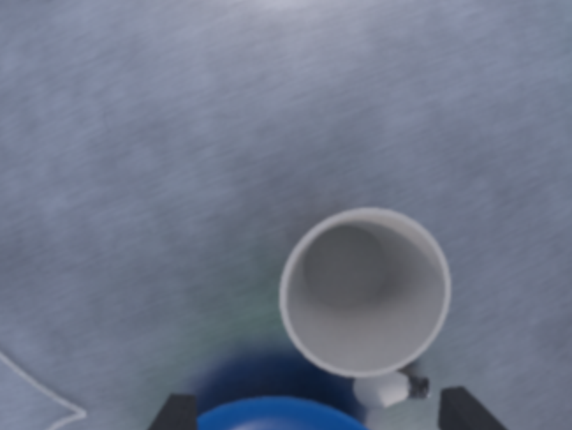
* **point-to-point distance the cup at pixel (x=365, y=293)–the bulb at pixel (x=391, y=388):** 2.6 inches
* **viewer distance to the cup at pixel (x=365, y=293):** 12.8 inches
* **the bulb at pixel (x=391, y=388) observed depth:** 12.0 inches
